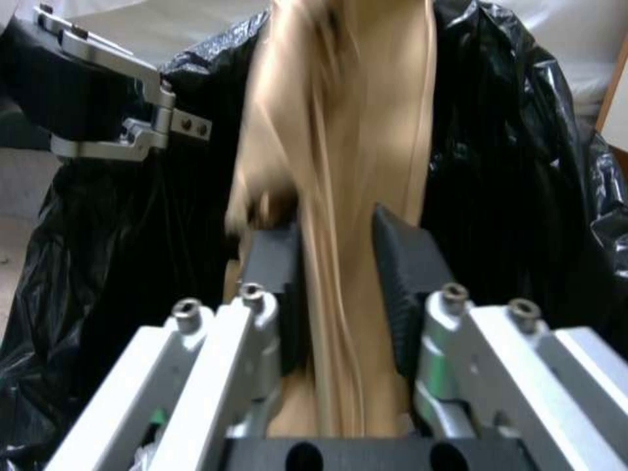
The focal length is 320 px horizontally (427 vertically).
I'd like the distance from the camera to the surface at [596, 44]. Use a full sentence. The photo places the surface at [596, 44] at a depth of 42.0cm.
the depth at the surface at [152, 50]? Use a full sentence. The surface at [152, 50] is at a depth of 48.2cm.
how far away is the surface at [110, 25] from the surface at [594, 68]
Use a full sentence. The 3D distance between the surface at [594, 68] and the surface at [110, 25] comes to 68.1cm.
